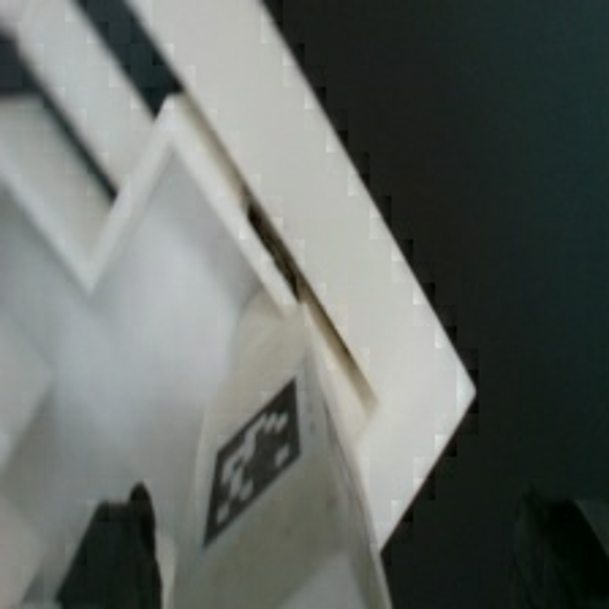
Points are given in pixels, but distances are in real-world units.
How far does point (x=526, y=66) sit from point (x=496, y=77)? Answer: 1.0 cm
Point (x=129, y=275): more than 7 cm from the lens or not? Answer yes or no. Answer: Yes
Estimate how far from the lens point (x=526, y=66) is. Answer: 13.7 cm
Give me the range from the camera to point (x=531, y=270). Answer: 14.8 cm
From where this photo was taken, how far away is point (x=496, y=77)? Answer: 13.6 cm
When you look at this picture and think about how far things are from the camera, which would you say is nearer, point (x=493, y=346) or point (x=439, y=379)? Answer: Point (x=439, y=379)
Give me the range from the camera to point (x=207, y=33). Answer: 9.9 cm
